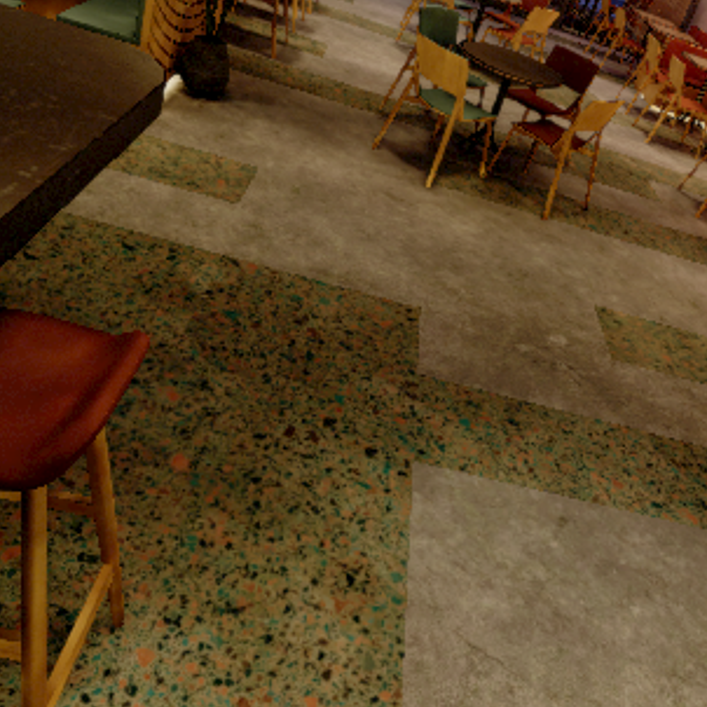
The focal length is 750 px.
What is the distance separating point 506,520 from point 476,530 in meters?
0.13

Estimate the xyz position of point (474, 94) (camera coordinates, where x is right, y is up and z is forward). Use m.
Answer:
(1.15, 2.45, 6.69)

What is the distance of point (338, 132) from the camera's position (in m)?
5.06

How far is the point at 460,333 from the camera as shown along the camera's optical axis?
351 cm

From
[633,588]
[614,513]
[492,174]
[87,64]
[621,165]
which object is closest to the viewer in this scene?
[87,64]

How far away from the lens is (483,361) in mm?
3383

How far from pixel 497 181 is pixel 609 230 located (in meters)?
0.86

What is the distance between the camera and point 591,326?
3.86 metres

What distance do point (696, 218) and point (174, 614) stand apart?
5.02 m

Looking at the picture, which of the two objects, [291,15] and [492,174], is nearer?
[492,174]

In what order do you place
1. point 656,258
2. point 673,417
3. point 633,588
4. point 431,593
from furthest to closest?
1. point 656,258
2. point 673,417
3. point 633,588
4. point 431,593

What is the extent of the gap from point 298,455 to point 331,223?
1679 mm

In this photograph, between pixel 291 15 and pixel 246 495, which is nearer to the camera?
pixel 246 495

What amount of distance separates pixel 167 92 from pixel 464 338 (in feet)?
8.87

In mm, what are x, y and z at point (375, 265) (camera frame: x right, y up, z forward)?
(131, 462, 3798)

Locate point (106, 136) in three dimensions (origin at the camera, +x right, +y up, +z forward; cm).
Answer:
(-50, 46, 158)

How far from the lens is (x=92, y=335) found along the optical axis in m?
1.53

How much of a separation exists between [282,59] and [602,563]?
4.79m

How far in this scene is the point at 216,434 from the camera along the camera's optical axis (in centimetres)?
269

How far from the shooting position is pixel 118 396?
132cm

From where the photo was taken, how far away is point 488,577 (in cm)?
249

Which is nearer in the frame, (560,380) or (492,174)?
(560,380)

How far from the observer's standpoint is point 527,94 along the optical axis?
5492 mm
